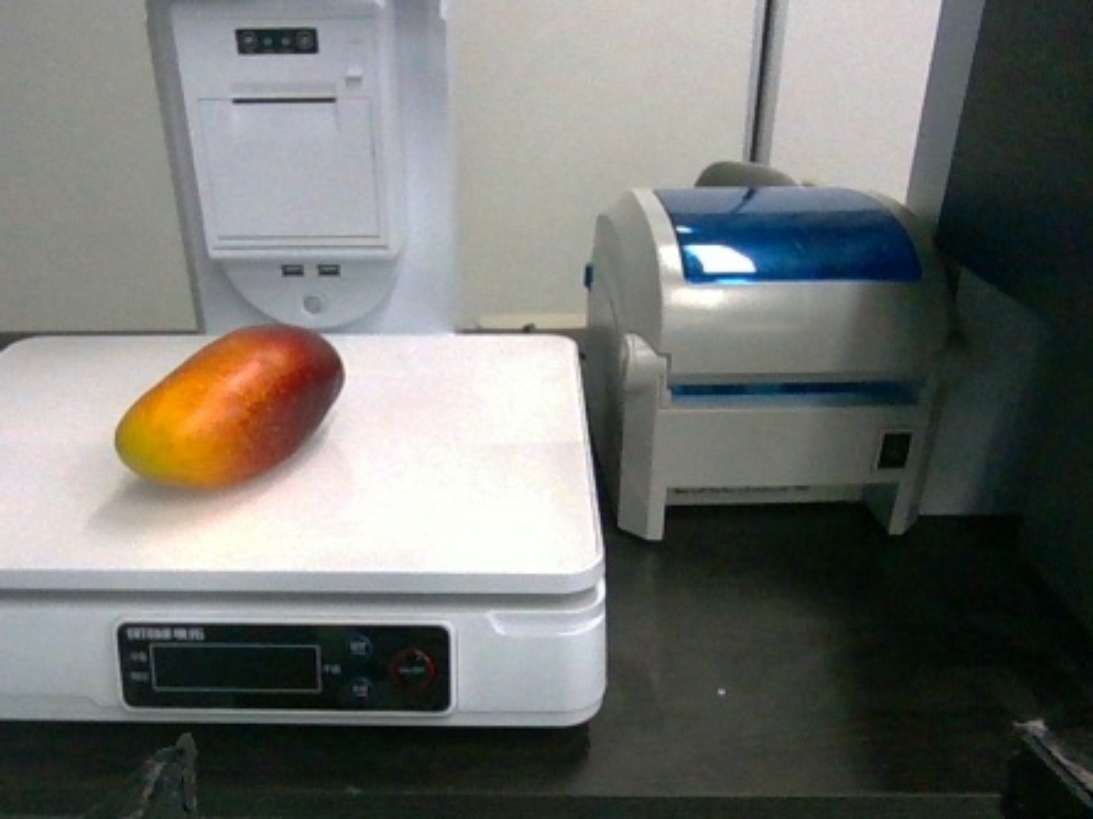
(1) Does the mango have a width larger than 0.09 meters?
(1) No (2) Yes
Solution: (1) No
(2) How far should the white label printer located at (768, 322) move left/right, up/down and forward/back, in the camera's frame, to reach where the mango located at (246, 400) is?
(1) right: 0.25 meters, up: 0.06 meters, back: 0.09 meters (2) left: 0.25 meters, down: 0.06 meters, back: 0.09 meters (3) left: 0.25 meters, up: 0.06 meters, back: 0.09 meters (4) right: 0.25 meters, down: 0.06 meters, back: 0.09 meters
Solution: (2) left: 0.25 meters, down: 0.06 meters, back: 0.09 meters
